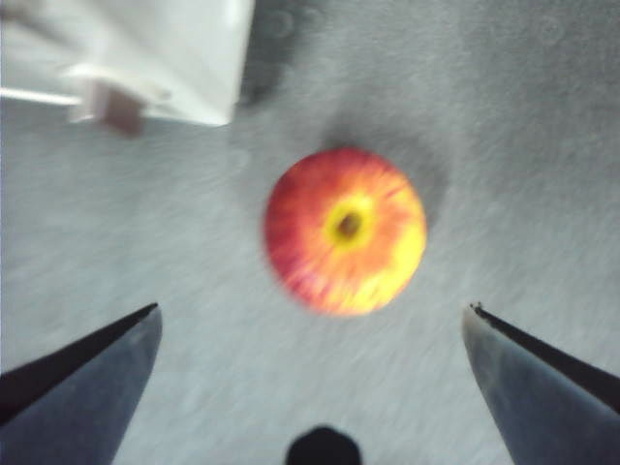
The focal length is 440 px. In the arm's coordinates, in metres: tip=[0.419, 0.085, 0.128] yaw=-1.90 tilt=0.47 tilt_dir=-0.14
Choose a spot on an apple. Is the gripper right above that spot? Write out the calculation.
Apple: pixel (345, 222)
Going straight down, the gripper lands at: (328, 303)
Offset right in the image ≈ 0.007 m
Offset up in the image ≈ 0.034 m
Image right, in the arm's axes = (cos(yaw), sin(yaw)) = (cos(-1.90), sin(-1.90)) = (-0.323, -0.946)
Image up, in the arm's axes = (-sin(yaw), cos(yaw)) = (0.946, -0.323)
Move = offset right × image right + offset up × image up = 0.007 × (-0.323, -0.946) + 0.034 × (0.946, -0.323) = (0.030, -0.018) m
New position = tip + move = (0.419, 0.085) + (0.030, -0.018) = (0.449, 0.067) m
Distance to move = √(0.030² + (-0.018)²) = 0.035 m
Lined up (within 0.02 m)? 0.035 ≥ 0.02, so no
